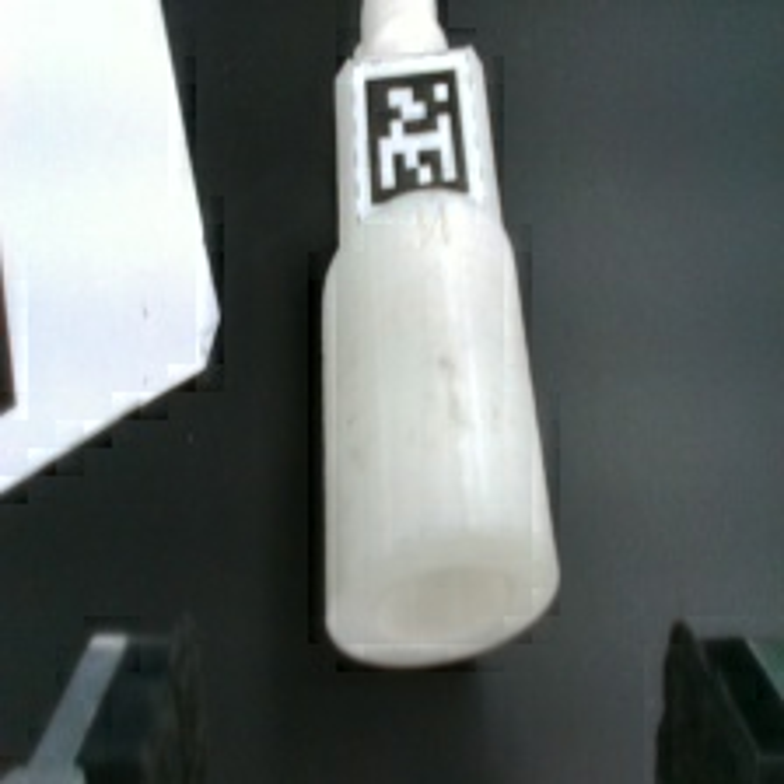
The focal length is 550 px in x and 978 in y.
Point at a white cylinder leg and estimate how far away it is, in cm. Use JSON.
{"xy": [428, 404], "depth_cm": 8.8}
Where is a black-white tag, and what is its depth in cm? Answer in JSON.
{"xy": [414, 141], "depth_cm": 10.8}
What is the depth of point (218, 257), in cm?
14.2
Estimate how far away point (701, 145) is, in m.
0.15
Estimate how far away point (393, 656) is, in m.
0.11
